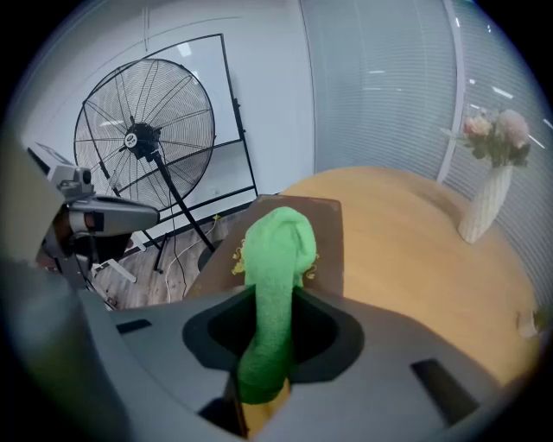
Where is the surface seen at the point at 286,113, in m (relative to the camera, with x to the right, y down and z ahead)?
(0.085, -1.163, 1.162)

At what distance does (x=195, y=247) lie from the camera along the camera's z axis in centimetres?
127.5

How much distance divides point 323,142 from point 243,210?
1.21m

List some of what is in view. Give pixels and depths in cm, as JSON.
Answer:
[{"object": "cloth", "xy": [277, 251], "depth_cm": 9.6}]

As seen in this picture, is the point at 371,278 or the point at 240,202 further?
the point at 240,202

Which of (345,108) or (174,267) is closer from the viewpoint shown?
(345,108)

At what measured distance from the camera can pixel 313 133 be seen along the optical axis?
1142 millimetres

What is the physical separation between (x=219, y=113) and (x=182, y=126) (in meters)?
0.47

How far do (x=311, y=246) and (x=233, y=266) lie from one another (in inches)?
3.61

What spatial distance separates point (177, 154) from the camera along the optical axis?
0.53 meters

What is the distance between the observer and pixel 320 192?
33.5 cm

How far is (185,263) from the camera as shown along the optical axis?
3.677 feet

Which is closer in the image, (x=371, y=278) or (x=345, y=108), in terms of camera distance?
(x=371, y=278)

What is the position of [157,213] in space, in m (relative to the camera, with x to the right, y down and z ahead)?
(-0.152, -0.011, 0.130)

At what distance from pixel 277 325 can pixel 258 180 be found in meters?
1.57

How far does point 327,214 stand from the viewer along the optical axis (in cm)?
19.5

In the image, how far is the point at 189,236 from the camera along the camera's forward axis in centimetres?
142.1

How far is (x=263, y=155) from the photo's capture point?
1374 millimetres
